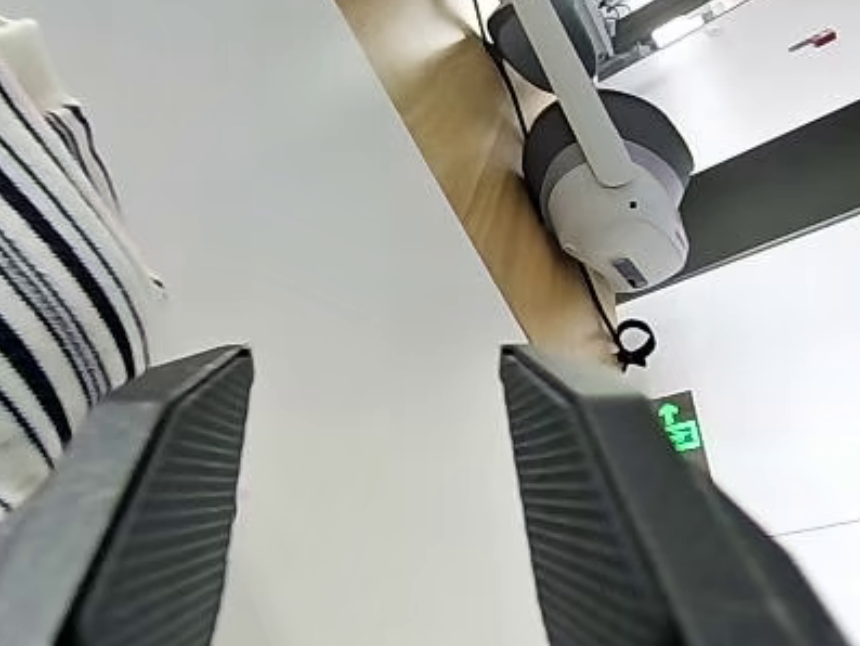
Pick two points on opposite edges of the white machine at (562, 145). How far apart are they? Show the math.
Actual size ≈ 9.3 cm
Opposite edges: (524, 175), (630, 95)
Size in the image = sqrt((630 - 524)^2 + (175 - 95)^2) = 133 px
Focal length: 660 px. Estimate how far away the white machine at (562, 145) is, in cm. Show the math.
Distance = focal length * actual size / size in the image = 660 * 9.3 / 133 = 46.2 cm
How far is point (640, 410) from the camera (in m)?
0.074
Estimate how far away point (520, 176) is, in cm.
50.5
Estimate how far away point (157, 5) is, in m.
0.198
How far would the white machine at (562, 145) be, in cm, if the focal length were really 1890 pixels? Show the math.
Distance = focal length * actual size / size in the image = 1890 * 9.3 / 133 = 132.2 cm
